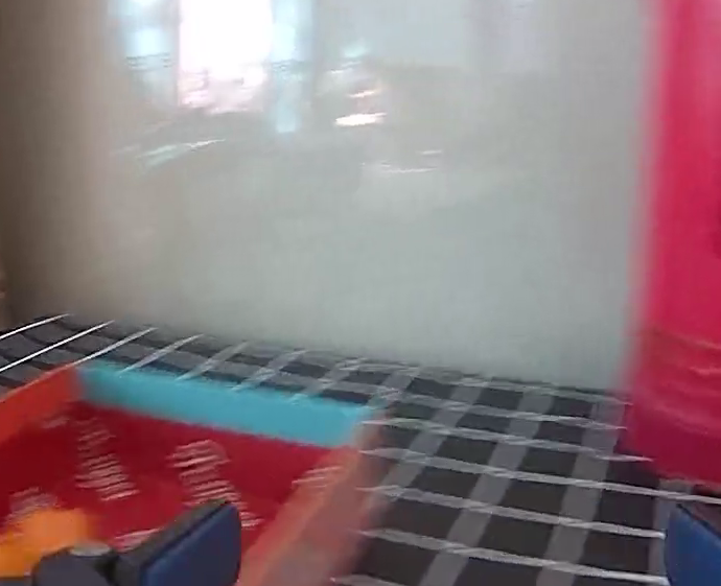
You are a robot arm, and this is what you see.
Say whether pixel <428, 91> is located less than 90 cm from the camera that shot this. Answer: Yes.
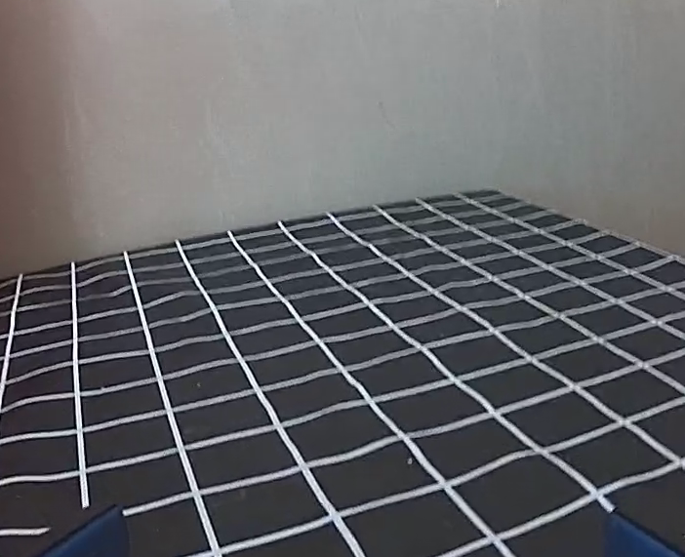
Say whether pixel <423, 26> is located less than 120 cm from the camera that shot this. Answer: Yes.
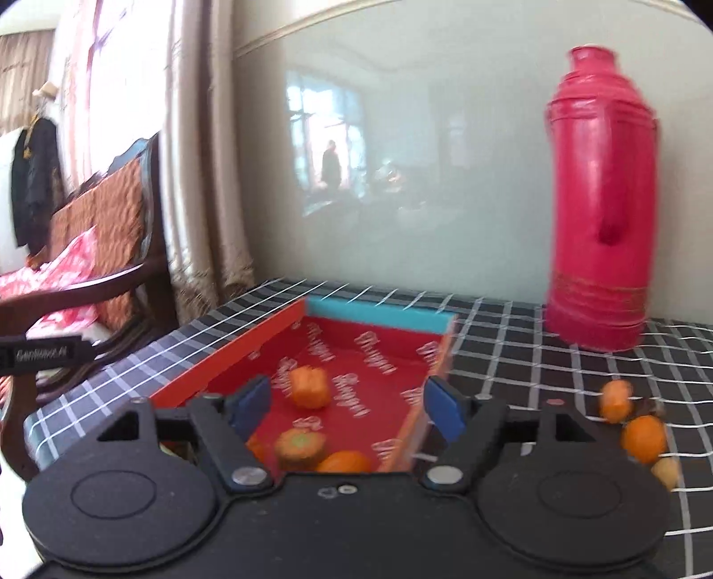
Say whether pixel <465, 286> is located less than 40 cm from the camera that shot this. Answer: No.
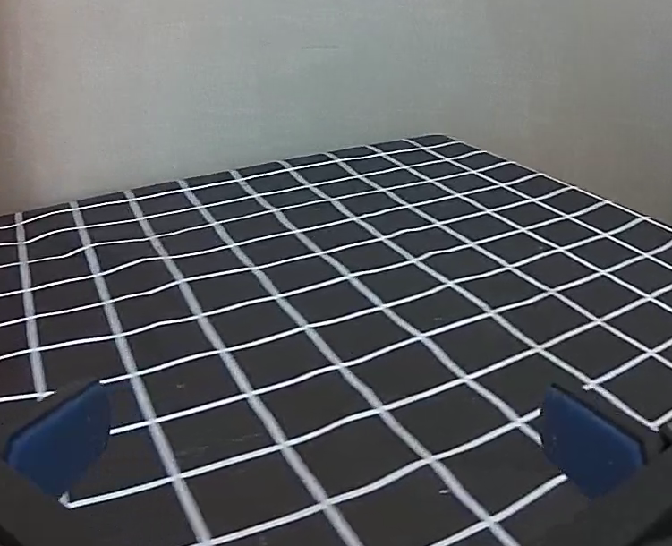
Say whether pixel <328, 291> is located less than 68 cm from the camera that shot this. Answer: Yes.
